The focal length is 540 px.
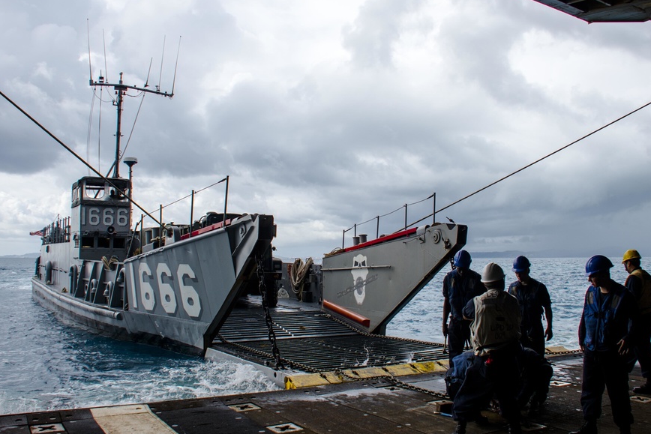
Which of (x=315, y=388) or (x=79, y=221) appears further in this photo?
(x=79, y=221)

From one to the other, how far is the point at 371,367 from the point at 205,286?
4144 millimetres

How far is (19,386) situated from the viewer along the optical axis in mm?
10443

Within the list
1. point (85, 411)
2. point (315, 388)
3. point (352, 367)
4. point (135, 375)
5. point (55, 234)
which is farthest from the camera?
point (55, 234)

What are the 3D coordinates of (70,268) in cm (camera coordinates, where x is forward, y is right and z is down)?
(1937, -915, 186)

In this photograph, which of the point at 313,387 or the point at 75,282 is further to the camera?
the point at 75,282

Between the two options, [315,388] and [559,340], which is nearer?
[315,388]

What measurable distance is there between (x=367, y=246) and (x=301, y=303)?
5.14 m

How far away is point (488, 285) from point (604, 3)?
7350mm

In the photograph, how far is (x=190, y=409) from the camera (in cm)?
526

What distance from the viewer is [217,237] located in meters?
9.97

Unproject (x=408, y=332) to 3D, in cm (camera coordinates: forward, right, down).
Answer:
(2114, 322, 450)

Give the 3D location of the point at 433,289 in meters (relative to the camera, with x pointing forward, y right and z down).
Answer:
(62.12, 12.38, 8.32)

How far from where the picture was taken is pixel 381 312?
1242cm

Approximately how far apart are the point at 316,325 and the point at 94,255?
361 inches

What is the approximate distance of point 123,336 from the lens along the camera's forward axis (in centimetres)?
1378

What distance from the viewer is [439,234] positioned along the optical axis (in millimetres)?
10529

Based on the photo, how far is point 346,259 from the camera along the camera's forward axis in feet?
45.5

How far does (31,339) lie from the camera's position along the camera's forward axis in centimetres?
1621

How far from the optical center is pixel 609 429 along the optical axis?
480 centimetres

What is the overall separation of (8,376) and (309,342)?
6378 millimetres

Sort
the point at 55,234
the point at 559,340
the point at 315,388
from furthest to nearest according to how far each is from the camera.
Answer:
the point at 55,234 → the point at 559,340 → the point at 315,388

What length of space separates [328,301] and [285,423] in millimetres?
9754
